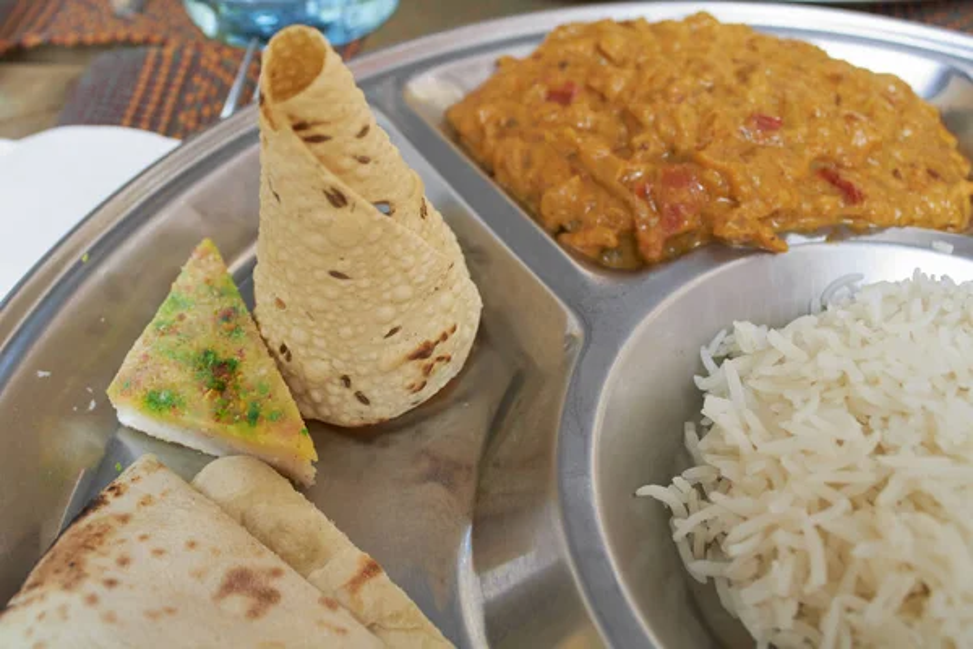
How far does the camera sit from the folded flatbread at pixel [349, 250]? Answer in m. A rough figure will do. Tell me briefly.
Around 0.26 metres.

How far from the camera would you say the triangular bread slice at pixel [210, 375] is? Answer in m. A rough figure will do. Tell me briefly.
Approximately 0.28 metres.

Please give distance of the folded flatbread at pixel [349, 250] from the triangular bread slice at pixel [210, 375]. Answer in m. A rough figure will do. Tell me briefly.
Roughly 0.06 metres in a straight line.

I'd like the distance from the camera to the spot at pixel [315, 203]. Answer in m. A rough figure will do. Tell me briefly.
Somewhere near 0.25 metres.

